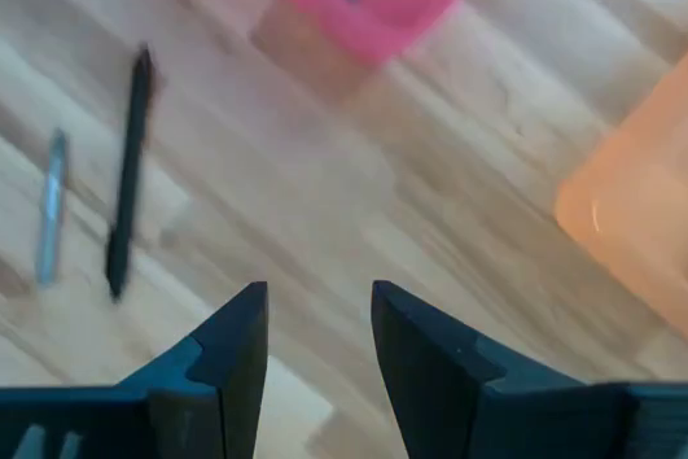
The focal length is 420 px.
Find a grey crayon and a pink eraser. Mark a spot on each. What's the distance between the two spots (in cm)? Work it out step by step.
Grey crayon: pixel (53, 184), depth ≈ 24.4 cm
Pink eraser: pixel (373, 22), depth ≈ 23.5 cm
Difference in the image plane ≈ 20.5 cm
Depth difference = 24.4 - 23.5 = 0.9 cm
Distance = sqrt(difference in the image plane^2 + depth difference^2) = sqrt(20.5^2 + 0.9^2) = 20.5 cm
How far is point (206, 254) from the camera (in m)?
0.246
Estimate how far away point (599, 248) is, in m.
0.239
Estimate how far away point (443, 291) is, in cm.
24.3
